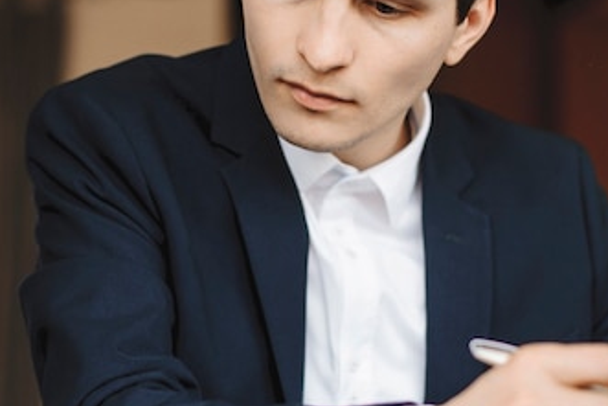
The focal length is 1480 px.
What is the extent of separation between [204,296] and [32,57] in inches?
217

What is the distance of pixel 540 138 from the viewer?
1.76m

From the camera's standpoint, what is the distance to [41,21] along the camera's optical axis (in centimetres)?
685

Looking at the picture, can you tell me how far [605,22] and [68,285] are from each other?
6.86 metres

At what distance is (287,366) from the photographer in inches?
56.3

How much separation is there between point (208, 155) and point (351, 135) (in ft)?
0.70

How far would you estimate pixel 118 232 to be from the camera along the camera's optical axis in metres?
1.39

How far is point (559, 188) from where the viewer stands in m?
1.71

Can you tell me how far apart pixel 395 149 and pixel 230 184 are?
255mm

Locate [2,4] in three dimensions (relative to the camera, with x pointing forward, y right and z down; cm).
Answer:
(684, -139, -92)

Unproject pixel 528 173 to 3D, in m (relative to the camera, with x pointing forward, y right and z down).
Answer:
(1.71, 0.26, -0.03)

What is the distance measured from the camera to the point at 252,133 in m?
1.55

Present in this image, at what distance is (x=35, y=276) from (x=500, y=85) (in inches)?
262

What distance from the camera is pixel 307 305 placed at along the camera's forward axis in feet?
4.98

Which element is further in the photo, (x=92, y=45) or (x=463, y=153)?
(x=92, y=45)

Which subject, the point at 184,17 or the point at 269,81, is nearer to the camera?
the point at 269,81

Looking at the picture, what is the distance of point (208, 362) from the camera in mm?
1447

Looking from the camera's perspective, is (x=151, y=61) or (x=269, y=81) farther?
(x=151, y=61)

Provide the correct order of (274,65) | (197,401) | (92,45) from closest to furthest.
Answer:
(197,401) < (274,65) < (92,45)

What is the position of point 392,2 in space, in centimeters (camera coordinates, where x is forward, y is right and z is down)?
(136, 8, -19)

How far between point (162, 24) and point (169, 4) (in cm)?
10

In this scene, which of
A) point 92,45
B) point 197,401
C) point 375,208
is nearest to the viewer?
point 197,401

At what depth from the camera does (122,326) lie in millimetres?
1260
